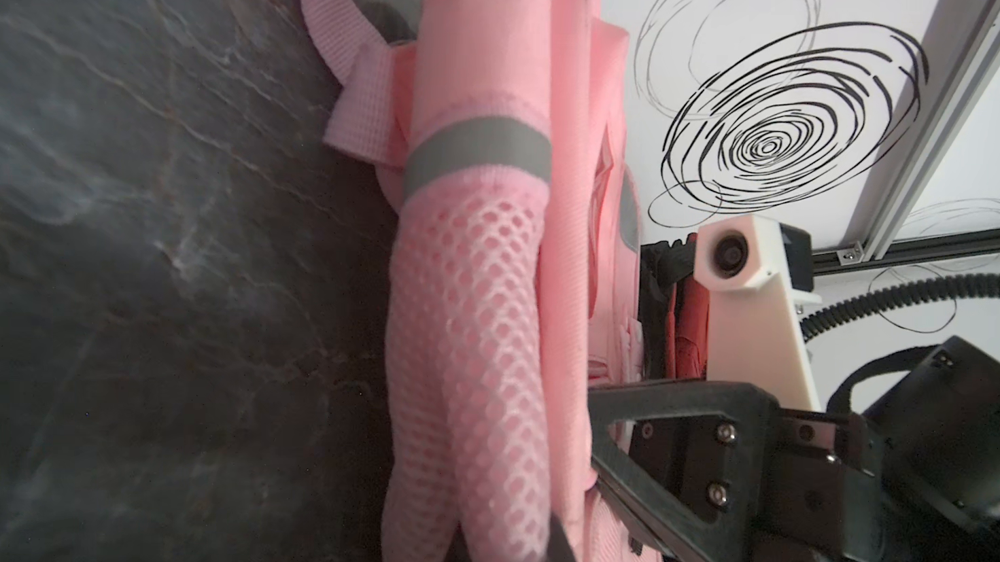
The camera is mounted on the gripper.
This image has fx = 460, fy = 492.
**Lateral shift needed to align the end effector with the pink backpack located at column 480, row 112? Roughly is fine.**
left 5 mm

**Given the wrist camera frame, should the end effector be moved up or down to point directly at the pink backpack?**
up

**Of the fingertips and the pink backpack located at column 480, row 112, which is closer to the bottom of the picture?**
the fingertips

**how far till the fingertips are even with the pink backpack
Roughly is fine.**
around 24 mm

